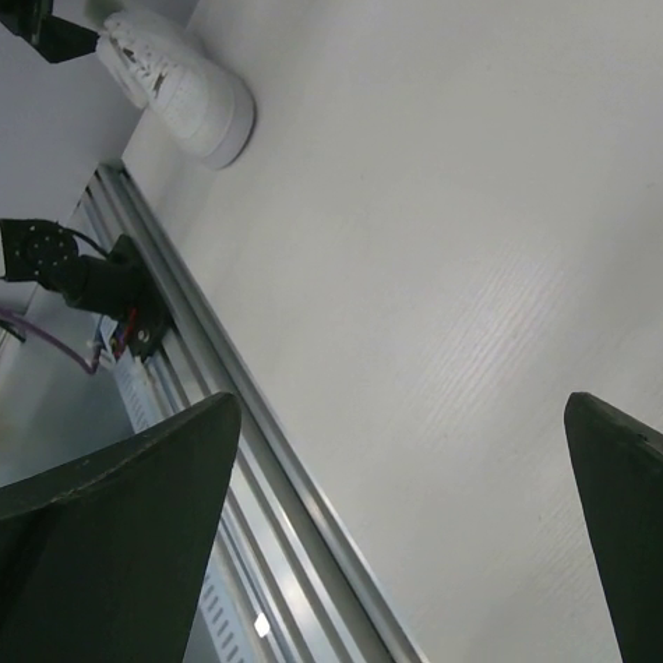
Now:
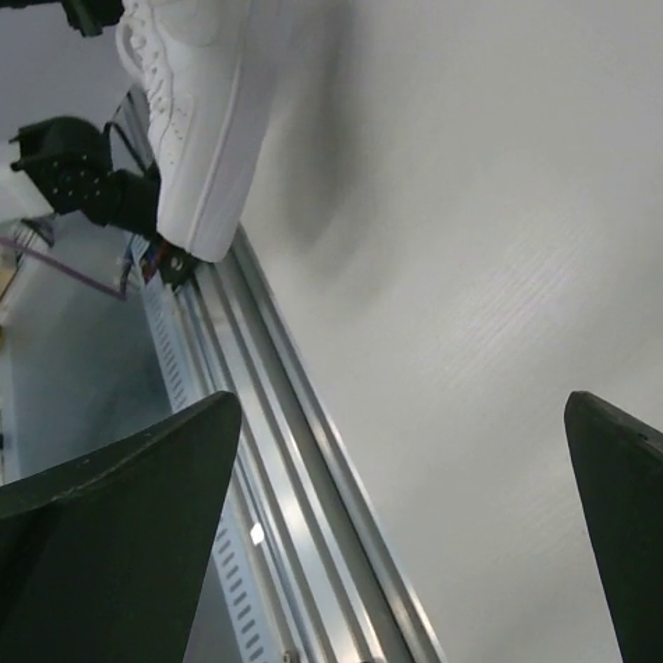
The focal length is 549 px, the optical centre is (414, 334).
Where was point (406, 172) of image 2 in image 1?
[342, 217]
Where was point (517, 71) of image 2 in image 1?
[426, 114]
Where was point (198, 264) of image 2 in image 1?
[165, 334]
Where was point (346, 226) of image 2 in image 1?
[295, 275]
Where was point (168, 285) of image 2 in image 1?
[137, 358]
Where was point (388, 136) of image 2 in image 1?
[323, 187]
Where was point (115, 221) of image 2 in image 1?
[83, 299]
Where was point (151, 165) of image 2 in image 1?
[112, 249]
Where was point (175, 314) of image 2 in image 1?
[146, 385]
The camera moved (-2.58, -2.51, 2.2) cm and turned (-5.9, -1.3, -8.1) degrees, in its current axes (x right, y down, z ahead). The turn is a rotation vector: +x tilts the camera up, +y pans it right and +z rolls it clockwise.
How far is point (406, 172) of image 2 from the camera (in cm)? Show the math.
Match in image 1: (342, 217)
Lens distortion: small
With the camera's turn undone = (342, 217) rotated by (5.9, 1.3, 8.1) degrees = (374, 148)
Shift in x = 374 - 406 = -32 px
Pixels from centre = 374 - 414 = -40 px
Depth = (focal length * move right - pixels from centre * move ahead) / shift = (549 * (-2.58) - (-40) * 2.2) / (-32) = (-1416.42 - (-88)) / (-32) = -1328.42 / (-32) = 41.5 cm
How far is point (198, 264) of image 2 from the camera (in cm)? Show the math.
Match in image 1: (165, 334)
Lens distortion: small
With the camera's turn undone = (165, 334) rotated by (5.9, 1.3, 8.1) degrees = (184, 243)
Shift in y = 243 - 264 = -21 px
Pixels from centre = 243 - 334 = -91 px
Depth = (focal length * move down - pixels from centre * move ahead) / shift = (549 * (-2.51) - (-91) * 2.2) / (-21) = (-1377.99 - (-200.2)) / (-21) = -1177.79 / (-21) = 56.1 cm
